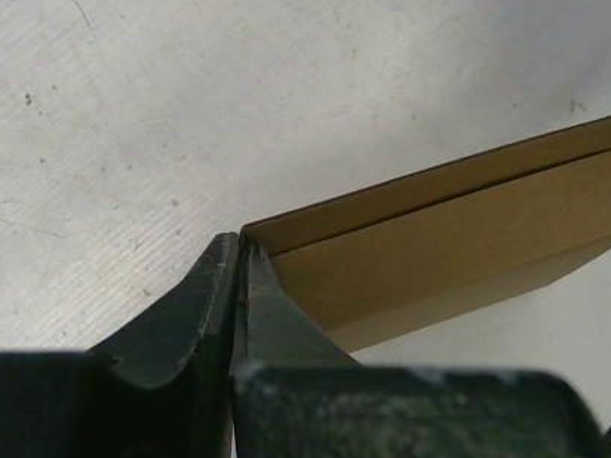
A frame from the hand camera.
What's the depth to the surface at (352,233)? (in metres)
0.159 metres.
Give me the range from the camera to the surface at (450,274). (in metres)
0.162 metres.
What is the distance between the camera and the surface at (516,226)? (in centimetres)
16.7 centimetres.
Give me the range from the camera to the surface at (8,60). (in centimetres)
24.3 centimetres.
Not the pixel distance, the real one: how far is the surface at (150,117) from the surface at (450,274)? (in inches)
5.9 inches.
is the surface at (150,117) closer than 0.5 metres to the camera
Yes.
